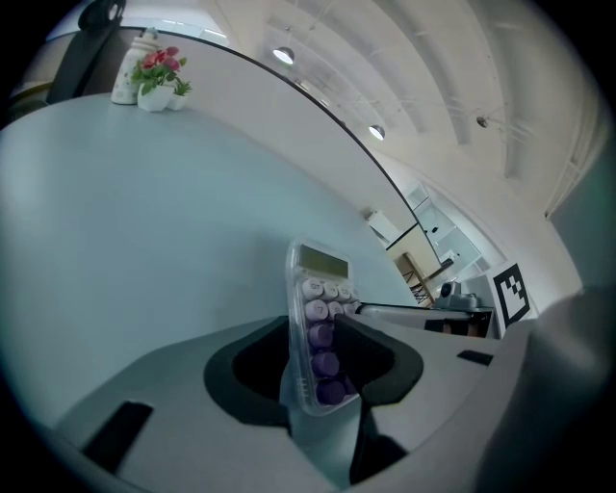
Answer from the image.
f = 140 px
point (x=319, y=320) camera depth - 9.9 cm.
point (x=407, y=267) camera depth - 124.6 cm.
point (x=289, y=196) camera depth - 32.0 cm.
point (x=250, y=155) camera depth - 33.3 cm.
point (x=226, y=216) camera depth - 16.6 cm.
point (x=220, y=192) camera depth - 18.3 cm.
